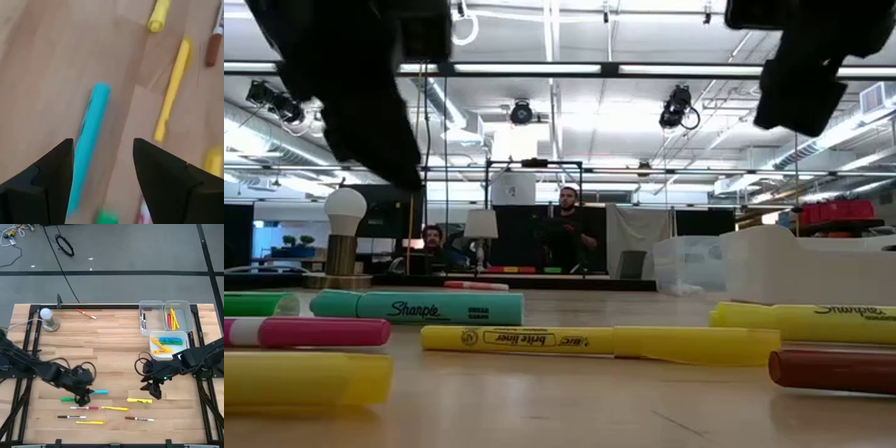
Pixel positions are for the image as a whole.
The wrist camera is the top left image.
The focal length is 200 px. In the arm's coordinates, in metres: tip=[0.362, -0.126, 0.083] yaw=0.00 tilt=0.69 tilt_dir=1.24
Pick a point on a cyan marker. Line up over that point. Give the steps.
Cyan marker: pixel (88, 143)
Where the gripper would land: (77, 159)
Offset right in the image ≈ 0.010 m
Offset up in the image ≈ 0.014 m
Image right, in the arm's axes = (cos(yaw), sin(yaw)) = (cos(0.00), sin(0.00)) = (1.000, 0.000)
Image up, in the arm's axes = (-sin(yaw), cos(yaw)) = (0.000, 1.000)
Move = offset right · image right + offset up · image up = 0.010 · (1.000, 0.000) + 0.014 · (0.000, 1.000) = (0.010, 0.014) m
Target = tip + move = (0.362, -0.126) + (0.010, 0.014) = (0.372, -0.112) m
Distance to move = √(0.010² + 0.014²) = 0.017 m
Lined up to begin with (within 0.02 m)? 0.017 < 0.02, so yes
